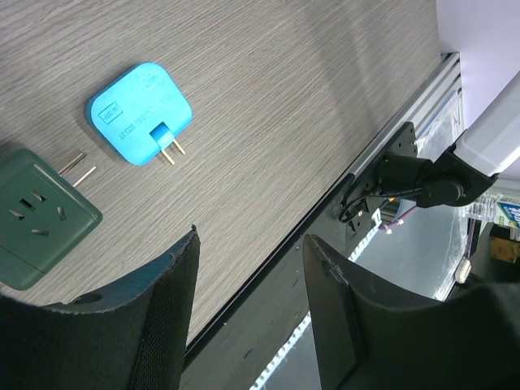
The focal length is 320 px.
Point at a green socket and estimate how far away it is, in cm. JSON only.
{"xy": [41, 215], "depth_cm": 16.3}
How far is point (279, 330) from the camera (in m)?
0.402
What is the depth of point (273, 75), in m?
0.319
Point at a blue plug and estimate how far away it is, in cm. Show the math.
Location: (130, 106)
Endpoints: (111, 146), (182, 94)
Size in pixels = sqrt((182 - 111)^2 + (146 - 94)^2) = 88 px
Real size: about 6.5 cm
Distance from the camera = focal length * real size / size in pixels = 320 * 6.5 / 88 = 23.6 cm
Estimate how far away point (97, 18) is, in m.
0.211
